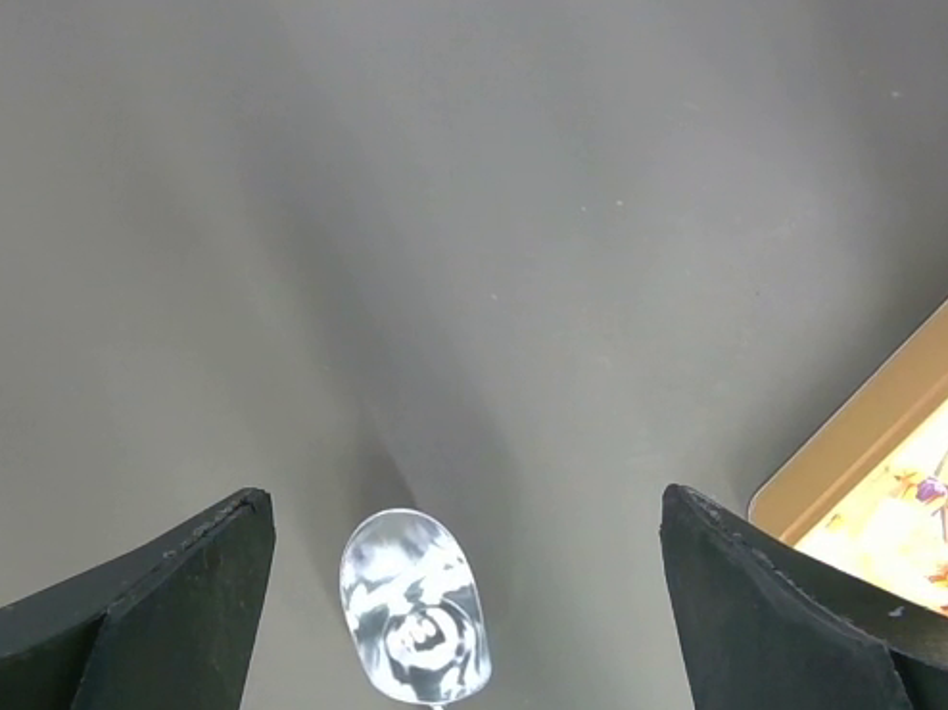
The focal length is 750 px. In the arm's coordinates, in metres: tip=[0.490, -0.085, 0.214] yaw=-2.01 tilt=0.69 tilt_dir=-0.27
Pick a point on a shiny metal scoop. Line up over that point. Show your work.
Shiny metal scoop: at (407, 593)
Where the gripper would land: (529, 369)
Gap right in the picture ≈ -0.046 m
Gap up in the picture ≈ -0.088 m
Picture right, in the arm's axes = (cos(yaw), sin(yaw)) = (cos(-2.01), sin(-2.01)) = (-0.425, -0.905)
Picture up, in the arm's axes = (-sin(yaw), cos(yaw)) = (0.905, -0.425)
Move = gap right × picture right + gap up × picture up = -0.046 × (-0.425, -0.905) + (-0.088) × (0.905, -0.425) = (-0.060, 0.079) m
Goal = tip + move = (0.490, -0.085) + (-0.060, 0.079) = (0.430, -0.006) m
Length of the move = √((-0.060)² + 0.079²) = 0.099 m
Lined up already (within 0.02 m)? 0.099 ≥ 0.02, so no
